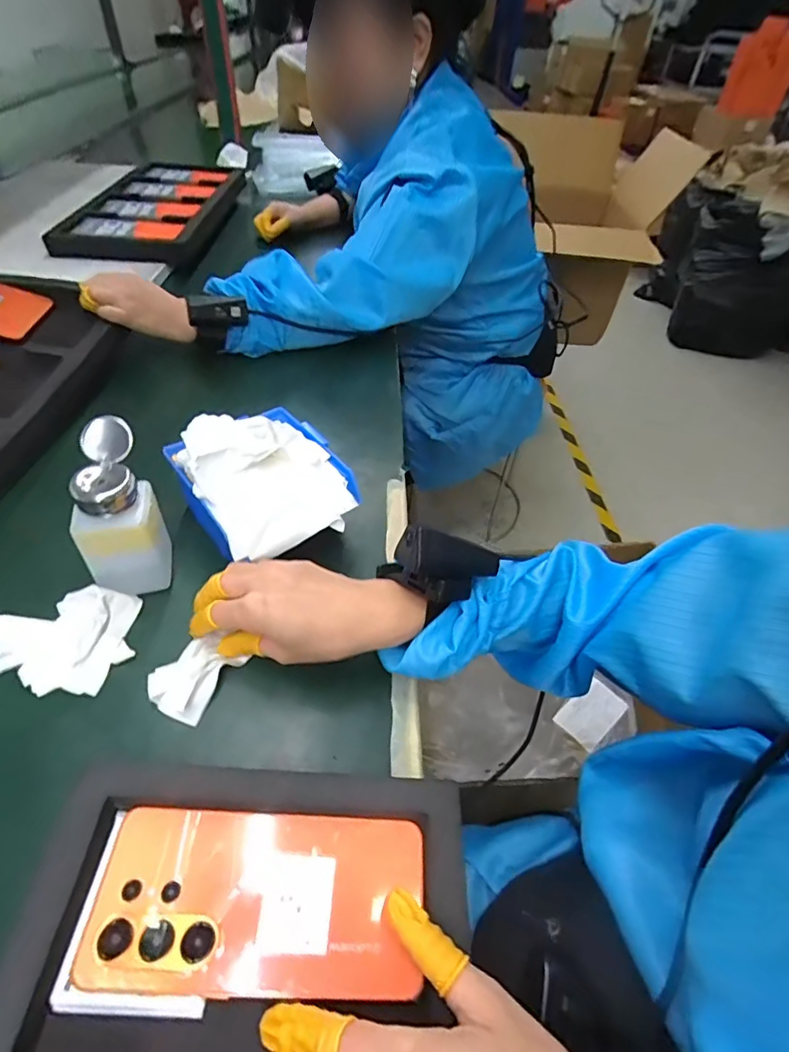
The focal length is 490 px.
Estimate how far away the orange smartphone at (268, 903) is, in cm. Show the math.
Edges: (75, 954), (421, 975)
Physical span parallel to the image plane ≈ 18.5 cm
Span in pixels = √((421 - 75)² + (975 - 954)²) = 347 px
Depth = focal length · physical span / span in pixels = 490 · 18.5 / 347 = 26.1 cm
